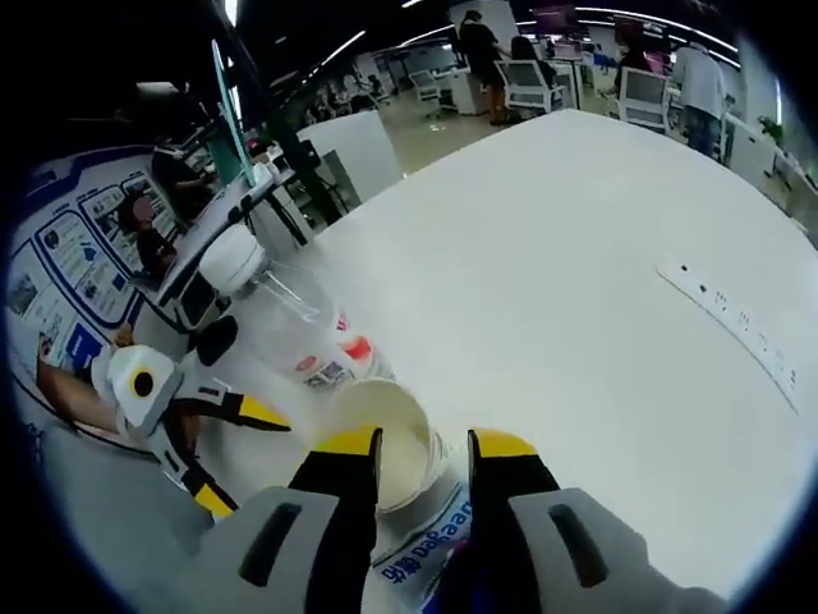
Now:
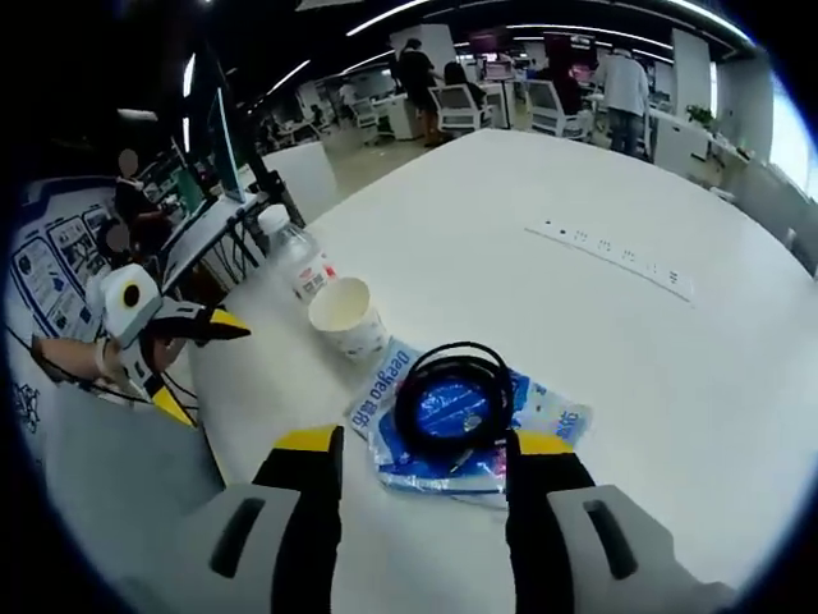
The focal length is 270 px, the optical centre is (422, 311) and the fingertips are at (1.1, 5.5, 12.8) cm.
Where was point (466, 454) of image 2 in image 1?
out of view
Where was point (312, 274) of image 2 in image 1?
[319, 364]
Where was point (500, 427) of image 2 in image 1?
out of view
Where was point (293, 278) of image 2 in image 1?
[286, 368]
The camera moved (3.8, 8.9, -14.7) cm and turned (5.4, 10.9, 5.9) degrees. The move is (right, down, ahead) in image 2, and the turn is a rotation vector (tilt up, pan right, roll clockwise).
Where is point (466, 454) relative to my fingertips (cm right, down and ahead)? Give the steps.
In image 1: out of view, so can't triangulate
Estimated depth ≈ 17.6 cm
Right of the camera ≈ 3.3 cm
Down from the camera ≈ 10.5 cm
Offset = (right, down, depth) - fingertips = (3.3, 10.5, 17.6) - (1.1, 5.5, 12.8) = (2.2, 5.0, 4.8) cm
Would closing now pinch that exact spot? no
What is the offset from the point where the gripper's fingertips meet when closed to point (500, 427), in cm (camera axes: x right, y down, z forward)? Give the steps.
In image 1: out of view, so can't triangulate
Estimated depth ≈ 18.1 cm
Right of the camera ≈ 5.8 cm
Down from the camera ≈ 8.6 cm
Offset = (right, down, depth) - fingertips = (5.8, 8.6, 18.1) - (1.1, 5.5, 12.8) = (4.7, 3.1, 5.3) cm
Would closing now pinch that exact spot? no
